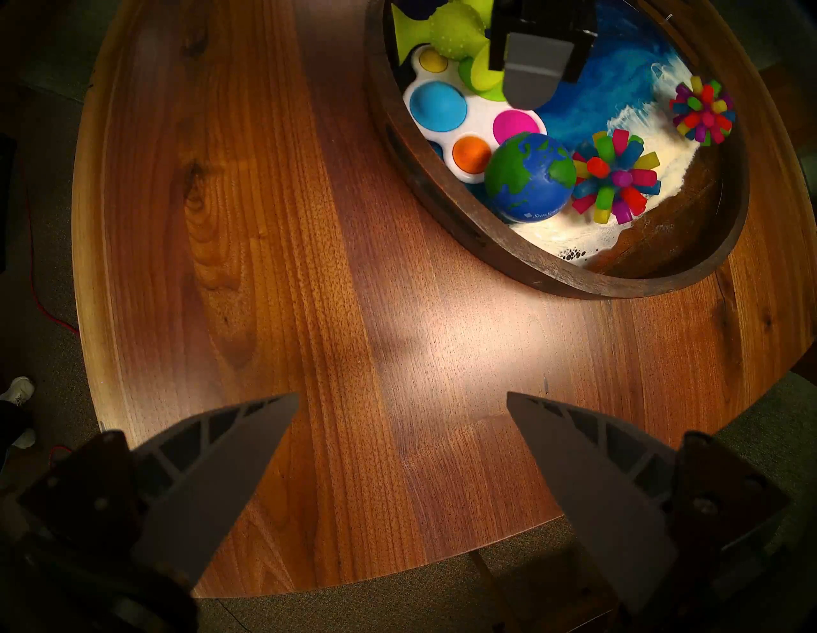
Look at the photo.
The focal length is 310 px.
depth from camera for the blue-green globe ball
roughly 19.2 cm

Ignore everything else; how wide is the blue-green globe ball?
roughly 6.1 cm

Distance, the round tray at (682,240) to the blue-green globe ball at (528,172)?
roughly 21.2 cm

